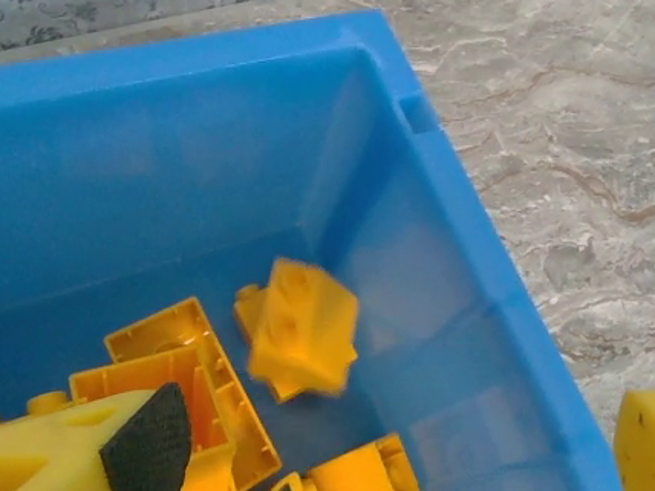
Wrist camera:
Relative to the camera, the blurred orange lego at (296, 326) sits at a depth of 0.210 metres.
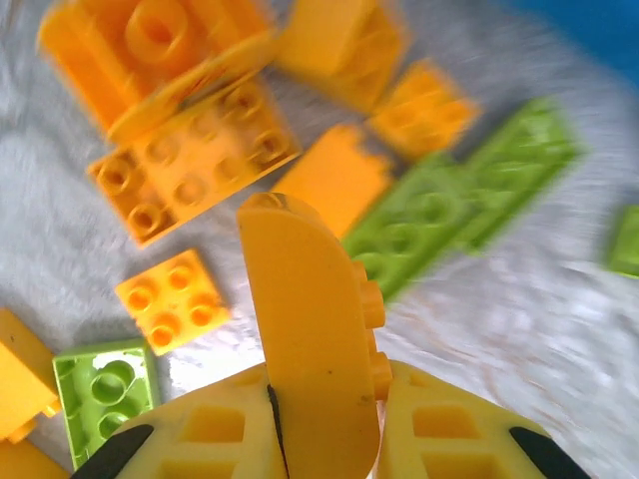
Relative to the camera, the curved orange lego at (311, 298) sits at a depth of 0.071 metres.
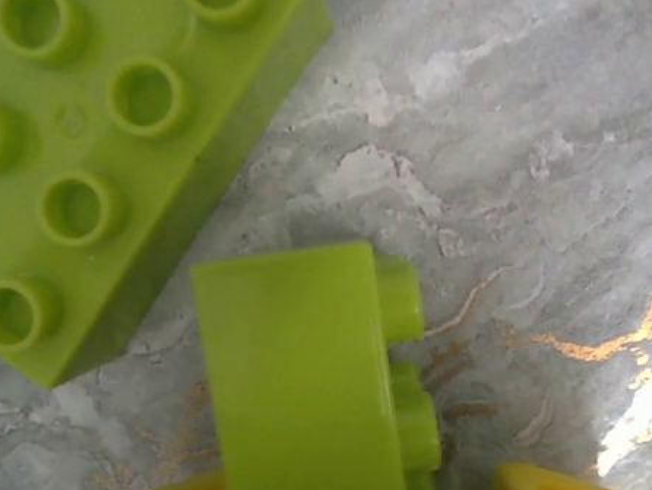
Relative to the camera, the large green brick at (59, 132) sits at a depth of 0.076 metres.
